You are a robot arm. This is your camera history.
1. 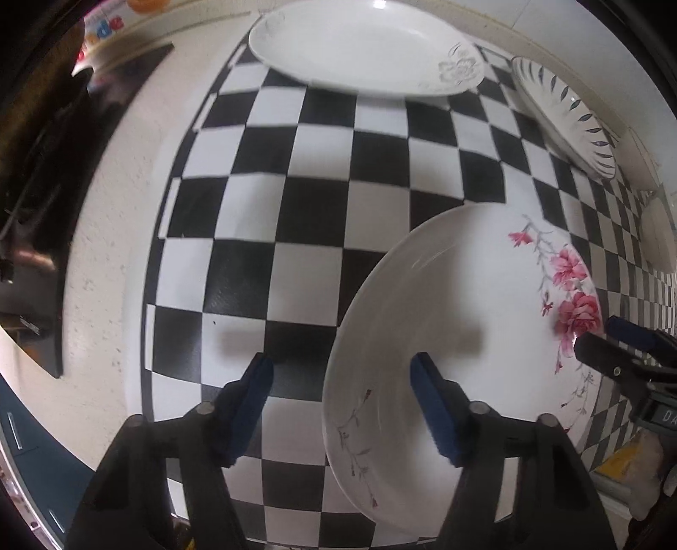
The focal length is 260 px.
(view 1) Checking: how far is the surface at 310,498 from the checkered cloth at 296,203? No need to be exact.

0.18 m

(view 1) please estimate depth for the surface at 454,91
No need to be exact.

0.16 m

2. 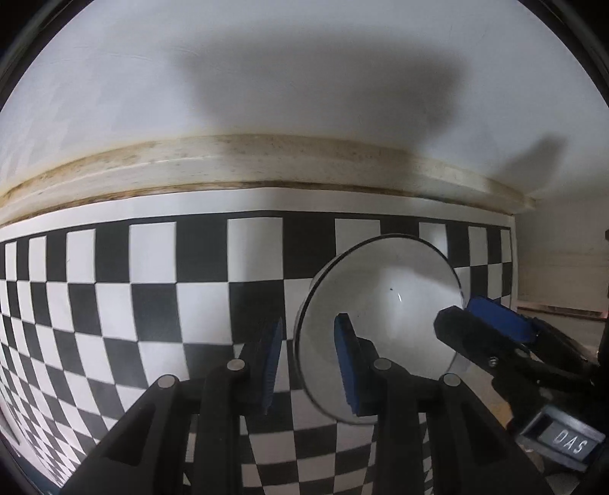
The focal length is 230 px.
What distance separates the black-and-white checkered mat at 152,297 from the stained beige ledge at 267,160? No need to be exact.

0.10 m

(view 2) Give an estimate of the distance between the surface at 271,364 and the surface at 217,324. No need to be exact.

0.06 m

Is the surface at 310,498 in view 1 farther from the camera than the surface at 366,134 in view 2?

yes

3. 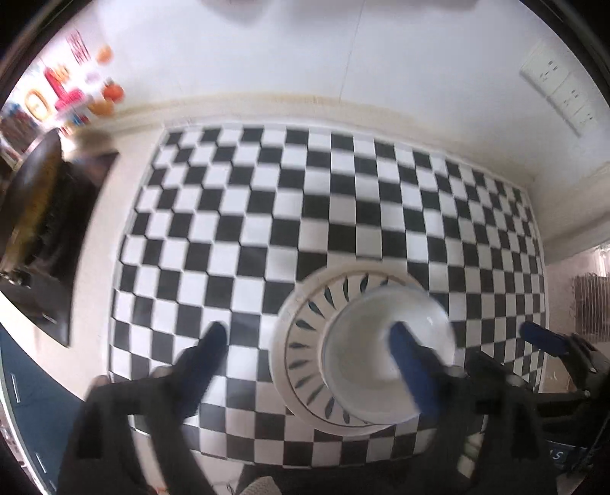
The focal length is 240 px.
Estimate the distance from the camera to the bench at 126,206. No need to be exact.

0.27 m

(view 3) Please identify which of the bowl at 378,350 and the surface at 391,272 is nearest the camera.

the bowl at 378,350

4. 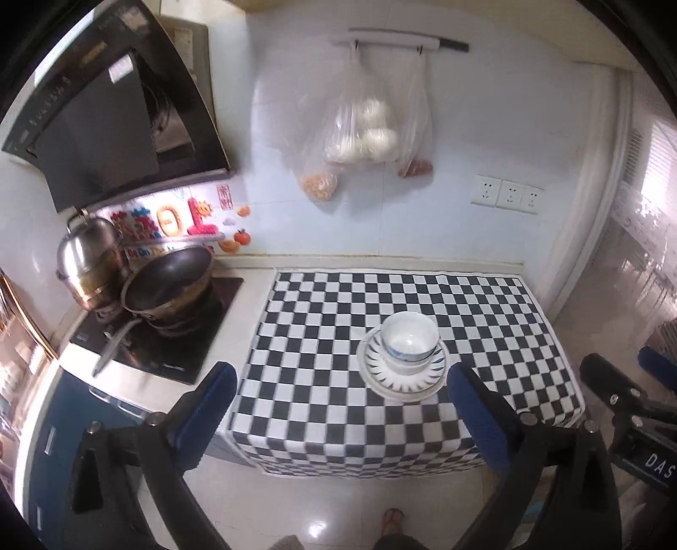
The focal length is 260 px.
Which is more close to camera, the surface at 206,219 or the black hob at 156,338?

the black hob at 156,338

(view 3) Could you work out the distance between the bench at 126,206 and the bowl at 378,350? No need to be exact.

0.38 m

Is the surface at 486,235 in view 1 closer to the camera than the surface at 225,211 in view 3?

yes

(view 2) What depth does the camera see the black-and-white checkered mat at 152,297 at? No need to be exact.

0.12 m

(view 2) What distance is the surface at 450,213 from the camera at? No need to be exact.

0.17 m

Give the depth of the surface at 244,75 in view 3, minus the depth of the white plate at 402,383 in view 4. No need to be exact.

-0.19 m

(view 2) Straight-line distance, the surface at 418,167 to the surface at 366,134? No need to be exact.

0.05 m

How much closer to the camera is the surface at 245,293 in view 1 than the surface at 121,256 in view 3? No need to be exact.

0.12 m

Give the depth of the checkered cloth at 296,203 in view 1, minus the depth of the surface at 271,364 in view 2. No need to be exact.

0.06 m

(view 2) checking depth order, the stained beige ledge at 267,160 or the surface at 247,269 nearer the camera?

the stained beige ledge at 267,160

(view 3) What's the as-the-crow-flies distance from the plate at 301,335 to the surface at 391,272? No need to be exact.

0.12 m

